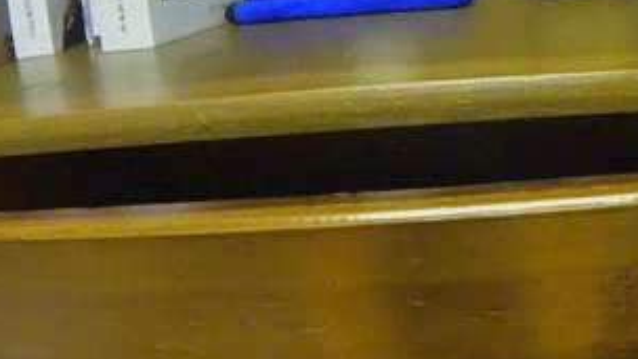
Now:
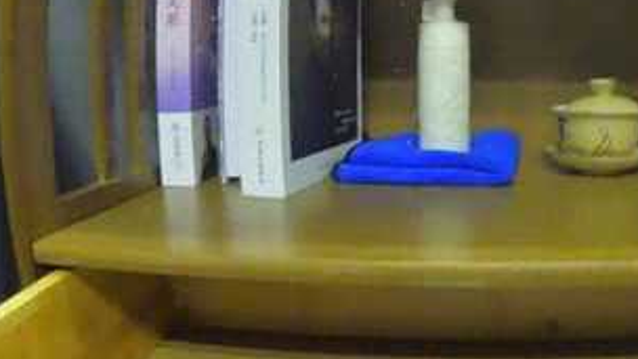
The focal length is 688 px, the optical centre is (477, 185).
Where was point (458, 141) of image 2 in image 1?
out of view
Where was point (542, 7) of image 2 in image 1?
out of view
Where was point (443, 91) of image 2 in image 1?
out of view
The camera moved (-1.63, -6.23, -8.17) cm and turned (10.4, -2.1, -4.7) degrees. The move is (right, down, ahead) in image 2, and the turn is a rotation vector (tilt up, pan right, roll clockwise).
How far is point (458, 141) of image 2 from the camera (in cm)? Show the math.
In image 1: out of view, so can't triangulate
Depth by eye ≈ 58.3 cm
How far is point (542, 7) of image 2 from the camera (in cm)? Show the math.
In image 1: out of view, so can't triangulate
Depth by eye ≈ 66.5 cm
